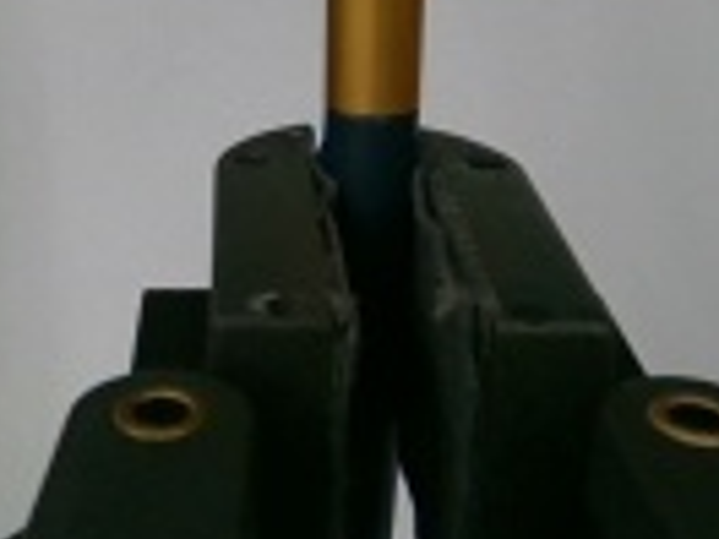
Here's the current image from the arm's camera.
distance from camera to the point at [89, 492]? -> 0.064 metres
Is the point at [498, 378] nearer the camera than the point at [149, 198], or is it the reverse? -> the point at [498, 378]
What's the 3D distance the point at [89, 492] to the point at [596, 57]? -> 0.275 metres
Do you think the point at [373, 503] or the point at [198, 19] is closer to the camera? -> the point at [373, 503]
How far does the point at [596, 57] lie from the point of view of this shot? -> 0.319 metres
